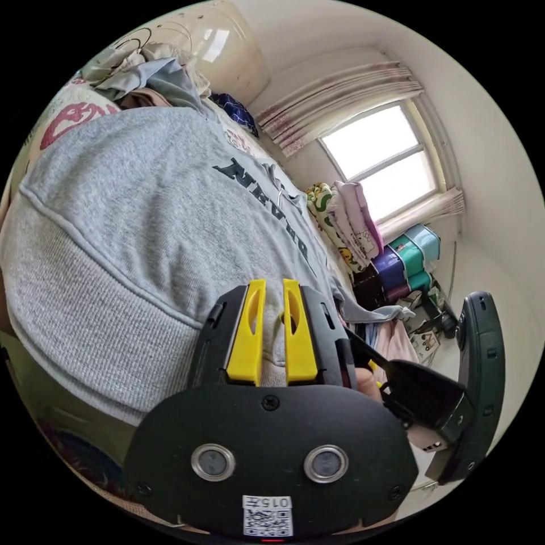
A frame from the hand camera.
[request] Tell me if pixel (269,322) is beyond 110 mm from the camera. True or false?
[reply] true
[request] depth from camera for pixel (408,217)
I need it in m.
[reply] 1.873 m
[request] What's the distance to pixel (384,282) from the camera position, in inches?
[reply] 78.4 in
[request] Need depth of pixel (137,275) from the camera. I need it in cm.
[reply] 9.8 cm
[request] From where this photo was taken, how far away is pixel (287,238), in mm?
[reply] 425 mm
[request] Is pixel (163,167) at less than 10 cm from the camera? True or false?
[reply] false
